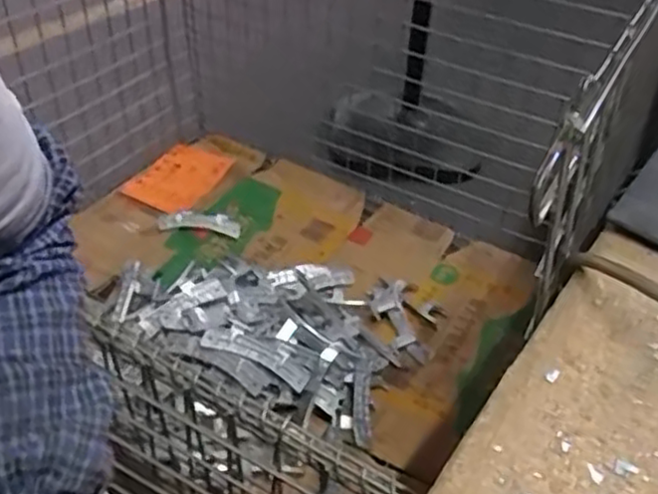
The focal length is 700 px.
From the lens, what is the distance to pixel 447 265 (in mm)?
1391

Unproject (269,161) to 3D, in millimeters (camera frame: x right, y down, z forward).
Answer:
(-139, -199, 1646)

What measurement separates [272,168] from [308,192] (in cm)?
11.2

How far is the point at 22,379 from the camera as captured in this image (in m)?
0.346

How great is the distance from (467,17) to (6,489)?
44.77 inches

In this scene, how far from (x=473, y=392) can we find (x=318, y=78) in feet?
2.397

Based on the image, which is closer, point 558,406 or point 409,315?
point 558,406

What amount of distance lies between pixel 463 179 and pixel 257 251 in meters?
0.439

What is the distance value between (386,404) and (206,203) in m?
0.660

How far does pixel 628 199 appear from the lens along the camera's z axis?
48.5cm

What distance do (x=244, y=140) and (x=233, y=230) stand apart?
0.330 m

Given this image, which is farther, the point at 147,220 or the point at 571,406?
the point at 147,220

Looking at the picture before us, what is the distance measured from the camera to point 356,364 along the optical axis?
108.3cm

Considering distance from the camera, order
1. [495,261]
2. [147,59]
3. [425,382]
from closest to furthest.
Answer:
[425,382] < [495,261] < [147,59]

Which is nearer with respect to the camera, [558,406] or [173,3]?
[558,406]

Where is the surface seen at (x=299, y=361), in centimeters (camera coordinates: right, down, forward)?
(-4.3, 16.6, 102.4)

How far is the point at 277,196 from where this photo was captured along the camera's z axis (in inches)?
62.99

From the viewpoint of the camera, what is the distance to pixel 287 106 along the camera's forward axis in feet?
5.190

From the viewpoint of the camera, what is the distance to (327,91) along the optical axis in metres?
1.511

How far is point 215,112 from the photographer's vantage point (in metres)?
1.674

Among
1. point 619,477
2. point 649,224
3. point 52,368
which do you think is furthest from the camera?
point 649,224

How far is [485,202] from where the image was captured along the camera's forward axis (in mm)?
1385

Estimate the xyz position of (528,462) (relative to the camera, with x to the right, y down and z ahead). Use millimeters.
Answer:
(94, 102, 325)
